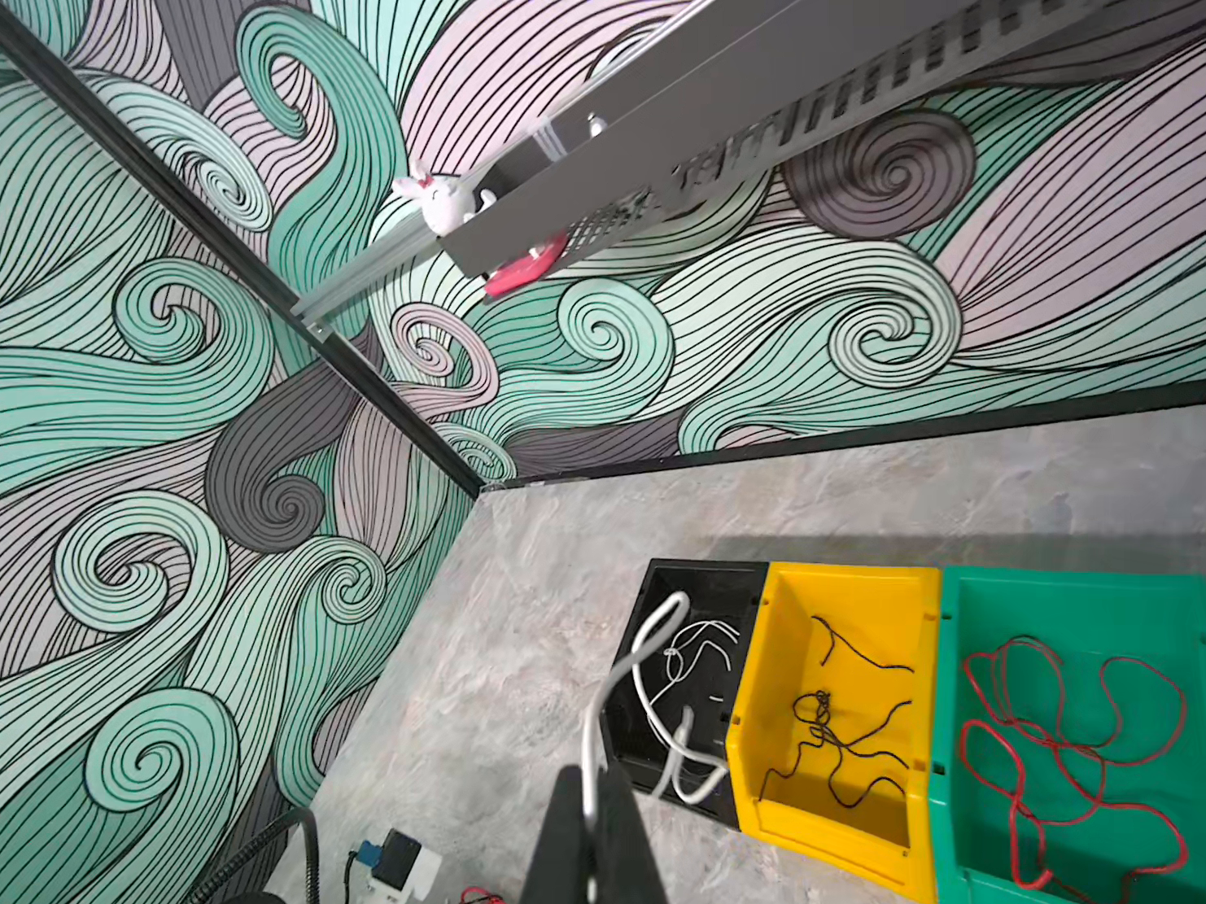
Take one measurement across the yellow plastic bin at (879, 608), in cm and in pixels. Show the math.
True size ≈ 12.2 cm
Opposite edges: (728, 732), (930, 735)
Size in pixels = sqrt((930 - 728)^2 + (735 - 732)^2) = 202 px
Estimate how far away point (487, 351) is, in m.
0.764
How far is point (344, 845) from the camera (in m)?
0.655
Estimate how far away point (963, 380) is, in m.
0.525
